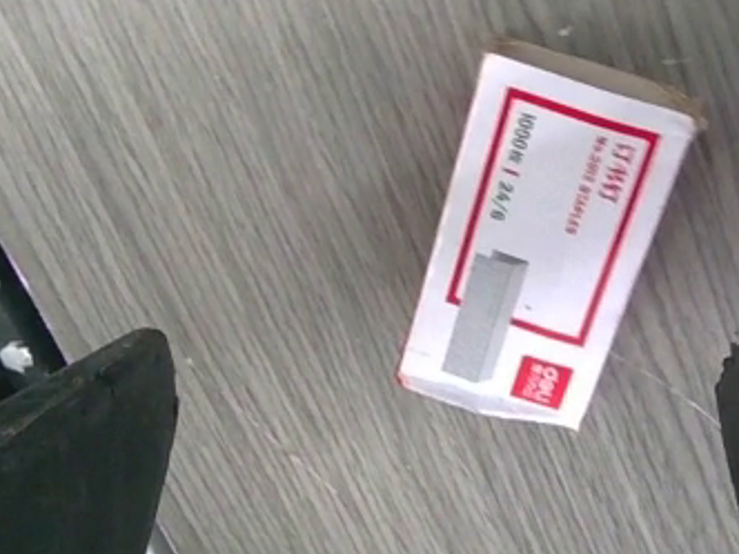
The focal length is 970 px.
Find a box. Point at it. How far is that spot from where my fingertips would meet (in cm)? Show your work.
Where the fingertips would meet: pixel (443, 362), depth ≈ 14.9 cm
Box: pixel (575, 139), depth ≈ 16.1 cm
Forward = object depth - fingertip depth = 16.1 - 14.9 = 1.2 cm
Right of the fingertips ≈ 2.2 cm
Down from the fingertips ≈ -3.6 cm
Distance = √(forward² + right² + down²) = √(1.2² + 2.2² + (-3.6)²) = 4.4 cm
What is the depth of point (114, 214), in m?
0.204
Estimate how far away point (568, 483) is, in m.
0.210
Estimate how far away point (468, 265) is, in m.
0.175
